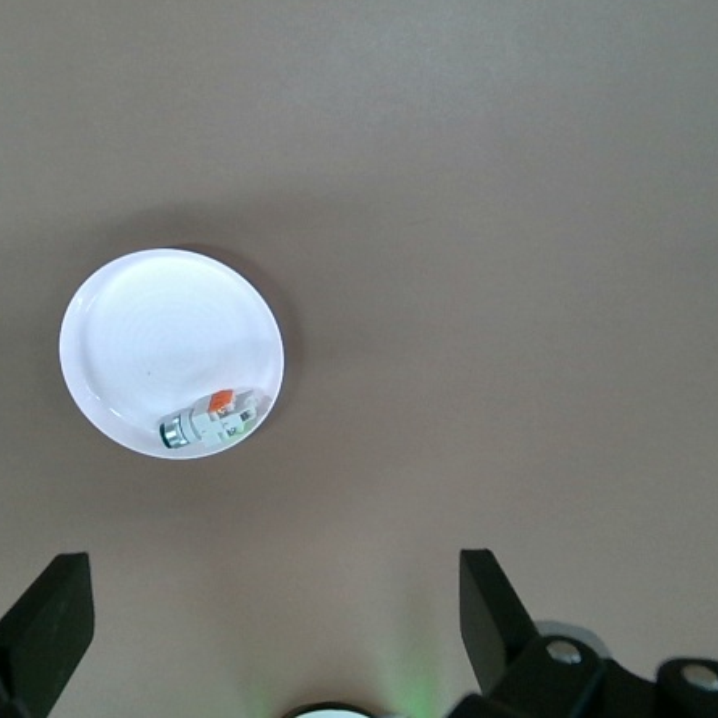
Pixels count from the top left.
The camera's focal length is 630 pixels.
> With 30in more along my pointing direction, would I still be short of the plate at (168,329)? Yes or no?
no
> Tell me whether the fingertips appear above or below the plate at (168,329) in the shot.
below
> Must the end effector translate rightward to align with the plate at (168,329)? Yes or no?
no
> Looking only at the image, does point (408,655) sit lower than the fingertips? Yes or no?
yes
